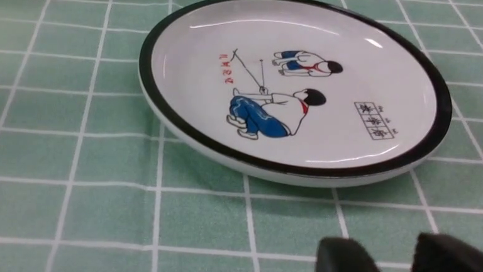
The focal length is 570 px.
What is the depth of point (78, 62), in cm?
35.9
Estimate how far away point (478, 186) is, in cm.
29.9
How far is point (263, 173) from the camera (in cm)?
27.1
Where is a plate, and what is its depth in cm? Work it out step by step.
Pixel: (286, 84)
Edge pixels: (140, 54), (448, 127)
Size in pixels = √((448 - 140)² + (127 - 54)²) = 317 px
Physical size ≈ 17.4 cm
Distance = focal length · physical size / size in pixels = 570 · 17.4 / 317 = 31.3 cm
